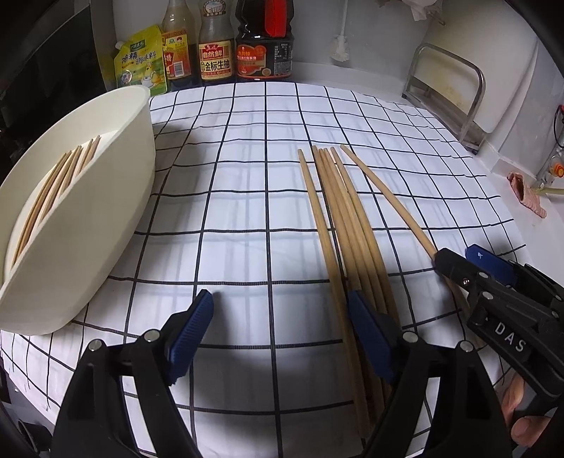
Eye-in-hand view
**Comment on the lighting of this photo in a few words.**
Bright and fairly even.

**Can you tell how far the surface at (x=161, y=119) is from the camera in cm?**
~24.6cm

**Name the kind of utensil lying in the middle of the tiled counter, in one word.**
Chopsticks

**Depth to the surface at (x=339, y=59), please. Give it in cm.**
~32.0cm

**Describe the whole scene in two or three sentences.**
Several wooden chopsticks lie on a white tiled counter with dark grid lines, and a cream container holding more chopsticks stands on the left. Black gripper fingers reach in from the bottom, and part of a person's hand shows at the right edge. Bottles and a yellow packet stand along the back of the counter.

